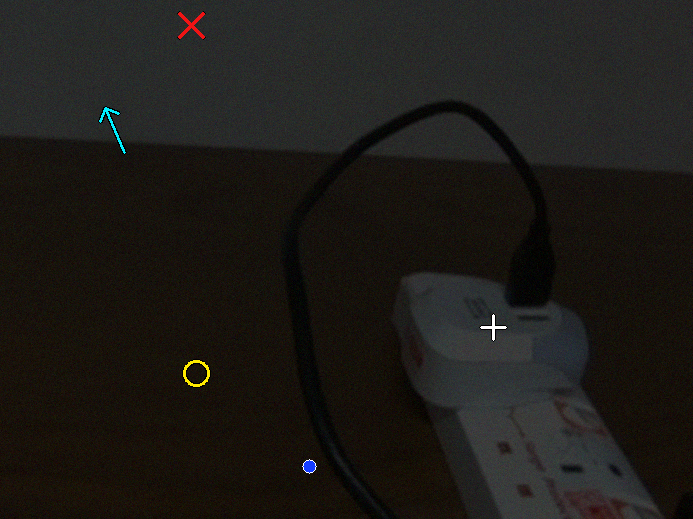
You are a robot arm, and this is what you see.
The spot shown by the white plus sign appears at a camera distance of 36.2 centimeters.
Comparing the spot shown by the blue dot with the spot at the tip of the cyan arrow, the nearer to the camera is the spot shown by the blue dot.
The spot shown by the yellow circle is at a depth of 39.7 centimeters.
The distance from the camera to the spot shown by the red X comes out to 58.0 centimeters.
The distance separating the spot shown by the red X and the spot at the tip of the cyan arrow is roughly 8.4 centimeters.
